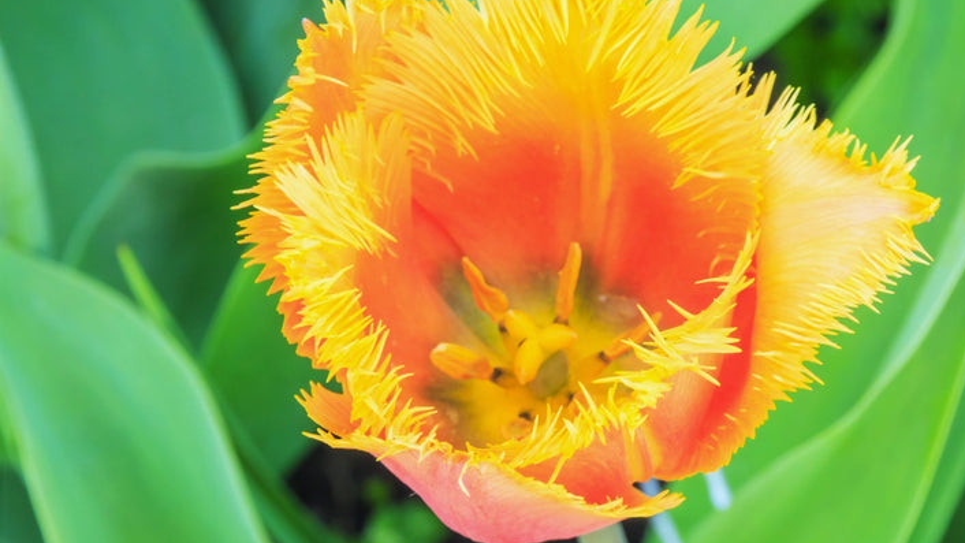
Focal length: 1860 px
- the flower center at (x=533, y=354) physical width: 2.9 cm
